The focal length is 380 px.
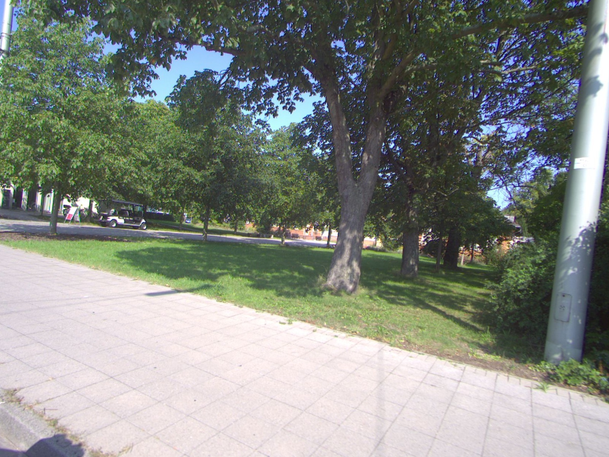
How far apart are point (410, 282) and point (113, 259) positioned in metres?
8.81

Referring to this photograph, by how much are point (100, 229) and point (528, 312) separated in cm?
2349

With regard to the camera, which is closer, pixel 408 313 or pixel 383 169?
pixel 408 313

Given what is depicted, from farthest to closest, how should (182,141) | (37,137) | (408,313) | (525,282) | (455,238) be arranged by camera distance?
(455,238)
(182,141)
(37,137)
(408,313)
(525,282)

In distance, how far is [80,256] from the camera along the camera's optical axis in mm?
9552

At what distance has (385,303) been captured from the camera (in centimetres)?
741

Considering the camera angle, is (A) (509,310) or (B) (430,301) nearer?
(A) (509,310)

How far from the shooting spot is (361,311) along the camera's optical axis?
6604mm

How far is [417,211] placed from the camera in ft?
43.0

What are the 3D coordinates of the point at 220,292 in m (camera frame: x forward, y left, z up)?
(6.88, 1.54, -1.14)

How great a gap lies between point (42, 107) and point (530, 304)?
16.2 meters

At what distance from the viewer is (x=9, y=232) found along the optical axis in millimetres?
15078

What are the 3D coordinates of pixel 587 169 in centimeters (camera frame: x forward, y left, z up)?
(424, -316, 63)

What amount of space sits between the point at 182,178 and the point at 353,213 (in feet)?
43.2

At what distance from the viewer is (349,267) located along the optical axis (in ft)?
26.2

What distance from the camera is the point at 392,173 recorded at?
14.6 metres

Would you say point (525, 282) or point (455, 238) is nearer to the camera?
point (525, 282)

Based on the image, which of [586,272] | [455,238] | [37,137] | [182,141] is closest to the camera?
[586,272]

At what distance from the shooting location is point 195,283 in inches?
290

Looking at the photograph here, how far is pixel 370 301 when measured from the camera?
736 cm

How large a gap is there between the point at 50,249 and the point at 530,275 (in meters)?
11.7

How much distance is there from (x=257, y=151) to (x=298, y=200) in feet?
22.1

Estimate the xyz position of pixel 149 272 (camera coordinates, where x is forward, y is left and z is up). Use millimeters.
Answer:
(8237, 3433, -939)
